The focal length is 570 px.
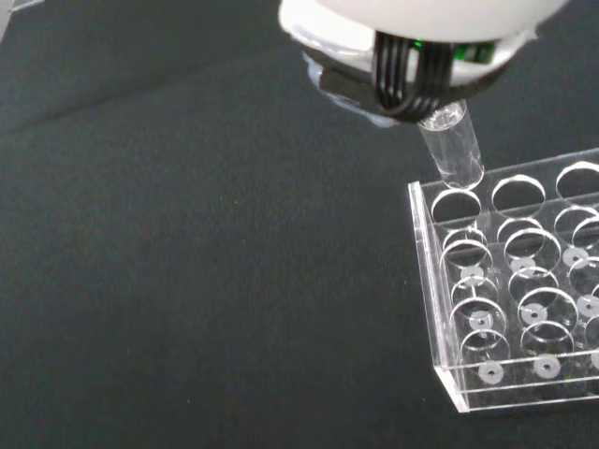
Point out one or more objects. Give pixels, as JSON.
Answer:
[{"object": "test tube", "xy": [451, 150]}]

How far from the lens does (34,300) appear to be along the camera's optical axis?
0.381 m

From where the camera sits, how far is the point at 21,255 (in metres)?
0.406

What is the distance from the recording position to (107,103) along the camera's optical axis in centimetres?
45.7

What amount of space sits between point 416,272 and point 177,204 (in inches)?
6.64

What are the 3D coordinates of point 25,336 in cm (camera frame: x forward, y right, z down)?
(36.9, -17.7, 7.1)

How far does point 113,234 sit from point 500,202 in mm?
246

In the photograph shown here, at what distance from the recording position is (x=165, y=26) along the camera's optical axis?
48.1 cm

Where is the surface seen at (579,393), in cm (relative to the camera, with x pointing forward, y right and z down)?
(24.9, 11.9, 7.2)

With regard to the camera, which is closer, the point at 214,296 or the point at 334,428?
the point at 334,428

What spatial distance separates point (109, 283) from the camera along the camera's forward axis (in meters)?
0.367

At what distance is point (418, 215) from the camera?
0.788 ft

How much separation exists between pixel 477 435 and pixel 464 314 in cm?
5.6

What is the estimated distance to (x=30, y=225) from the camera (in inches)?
16.48

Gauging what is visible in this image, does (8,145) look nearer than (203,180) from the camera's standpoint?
No

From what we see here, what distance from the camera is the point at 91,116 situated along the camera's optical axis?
1.497 feet

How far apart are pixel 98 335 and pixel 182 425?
8.6cm

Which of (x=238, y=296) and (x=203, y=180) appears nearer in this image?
(x=238, y=296)
